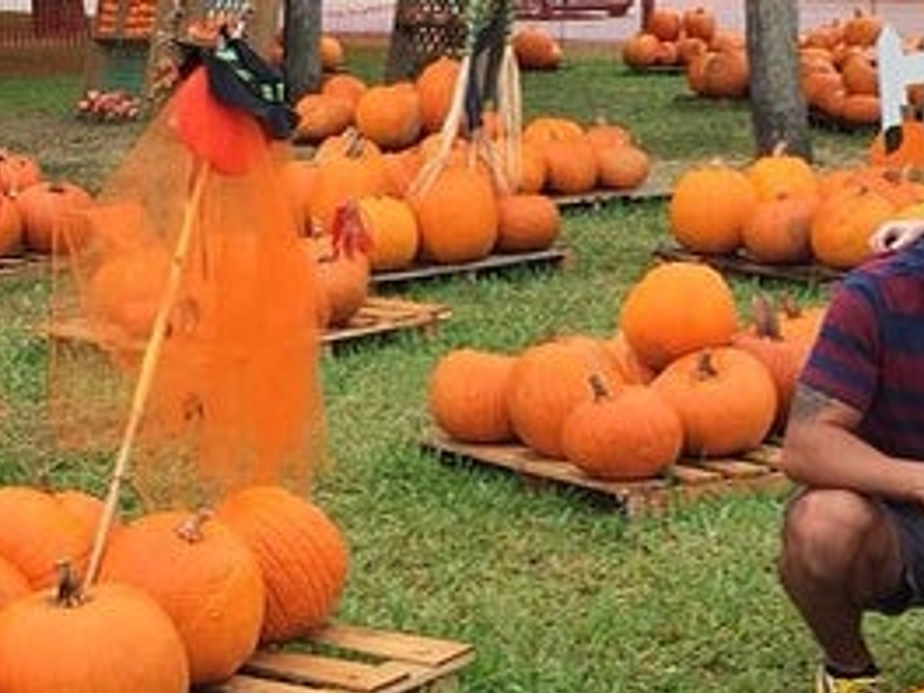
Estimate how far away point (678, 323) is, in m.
6.066
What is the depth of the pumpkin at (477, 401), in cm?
617.6
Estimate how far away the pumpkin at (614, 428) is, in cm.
569.9
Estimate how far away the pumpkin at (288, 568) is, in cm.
435.2
